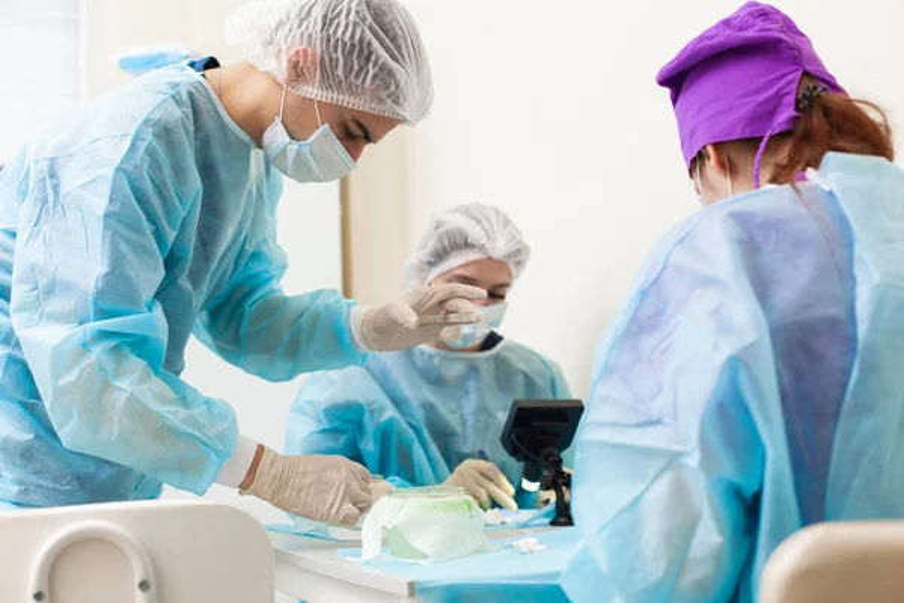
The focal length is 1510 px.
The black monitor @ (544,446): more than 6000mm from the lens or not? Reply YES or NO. NO
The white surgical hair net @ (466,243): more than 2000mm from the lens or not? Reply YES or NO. YES
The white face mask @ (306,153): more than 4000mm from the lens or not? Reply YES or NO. NO
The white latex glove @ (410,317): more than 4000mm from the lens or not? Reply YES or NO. NO
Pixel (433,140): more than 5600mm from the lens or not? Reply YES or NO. NO
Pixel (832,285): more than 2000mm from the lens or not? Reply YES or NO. NO
